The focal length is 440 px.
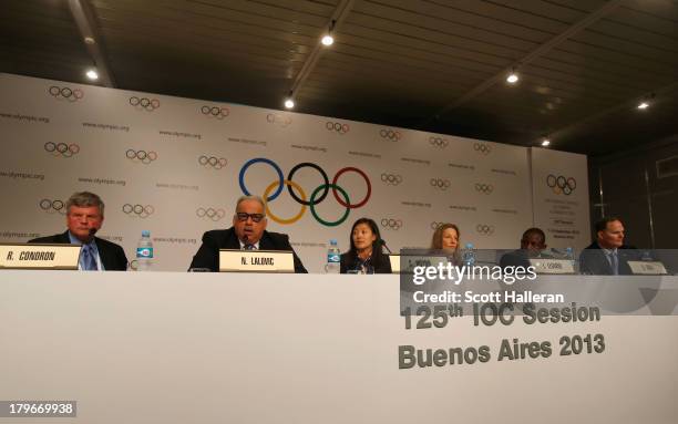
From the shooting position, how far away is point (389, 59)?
384cm

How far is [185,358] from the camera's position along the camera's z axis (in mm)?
1221

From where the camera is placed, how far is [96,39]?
11.3 ft

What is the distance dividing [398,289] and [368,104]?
360 centimetres

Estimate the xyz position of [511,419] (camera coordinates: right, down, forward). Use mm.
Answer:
(583, 701, 1485)

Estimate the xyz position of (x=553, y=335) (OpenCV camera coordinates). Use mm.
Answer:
(785, 454, 1607)

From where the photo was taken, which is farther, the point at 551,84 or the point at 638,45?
the point at 551,84

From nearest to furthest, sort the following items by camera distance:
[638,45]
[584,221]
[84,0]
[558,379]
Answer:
1. [558,379]
2. [84,0]
3. [638,45]
4. [584,221]

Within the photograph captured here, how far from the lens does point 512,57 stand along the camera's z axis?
3799mm

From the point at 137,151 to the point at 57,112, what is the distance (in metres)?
0.66

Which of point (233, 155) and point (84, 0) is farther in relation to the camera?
point (233, 155)

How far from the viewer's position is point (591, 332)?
1.67 metres

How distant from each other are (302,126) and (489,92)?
193 centimetres

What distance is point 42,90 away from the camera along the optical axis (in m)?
3.48

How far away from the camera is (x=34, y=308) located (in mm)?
1148

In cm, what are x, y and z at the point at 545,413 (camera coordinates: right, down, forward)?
(72, 70, 153)

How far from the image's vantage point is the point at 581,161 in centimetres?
554

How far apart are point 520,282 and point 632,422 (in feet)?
2.23

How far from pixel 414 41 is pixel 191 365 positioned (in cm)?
315

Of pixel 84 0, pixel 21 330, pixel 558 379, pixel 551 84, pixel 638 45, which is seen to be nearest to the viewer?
pixel 21 330

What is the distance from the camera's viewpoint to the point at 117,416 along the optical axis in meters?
1.15

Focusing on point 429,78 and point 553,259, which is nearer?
point 553,259

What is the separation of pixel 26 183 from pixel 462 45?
3.62 meters
